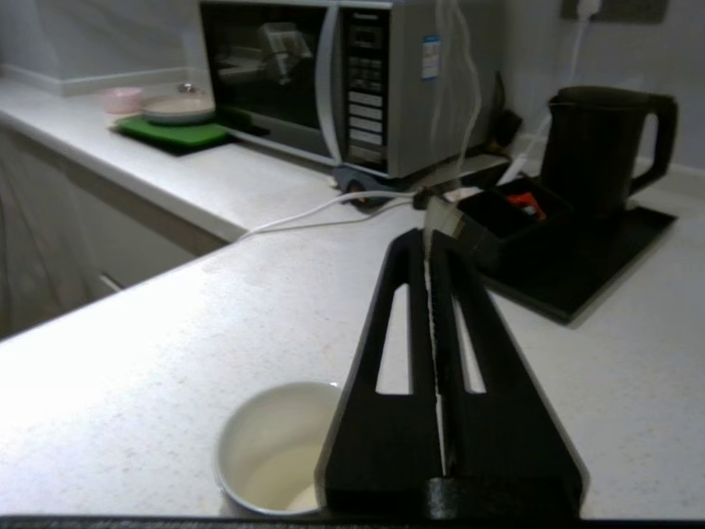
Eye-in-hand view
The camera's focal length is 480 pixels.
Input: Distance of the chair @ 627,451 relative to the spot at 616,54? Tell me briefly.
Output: I don't see a chair.
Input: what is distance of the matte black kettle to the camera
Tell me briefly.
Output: 23.3 inches, roughly.
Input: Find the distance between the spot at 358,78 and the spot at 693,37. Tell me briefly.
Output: roughly 20.4 inches
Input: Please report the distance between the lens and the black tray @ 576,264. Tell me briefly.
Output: The depth is 22.4 inches.
